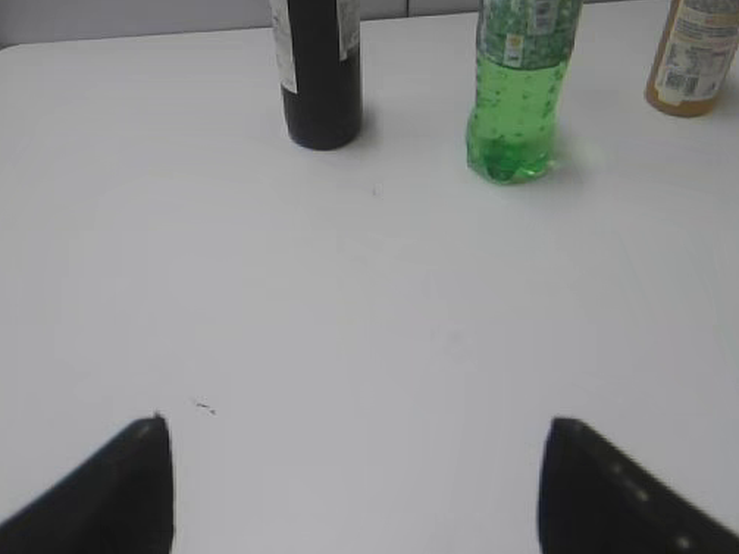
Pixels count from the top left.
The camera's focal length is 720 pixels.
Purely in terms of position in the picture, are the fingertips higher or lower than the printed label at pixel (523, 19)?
lower
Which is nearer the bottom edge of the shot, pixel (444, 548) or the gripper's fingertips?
pixel (444, 548)
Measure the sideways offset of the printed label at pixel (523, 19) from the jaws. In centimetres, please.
right by 9.7 cm
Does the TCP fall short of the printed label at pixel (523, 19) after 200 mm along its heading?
yes
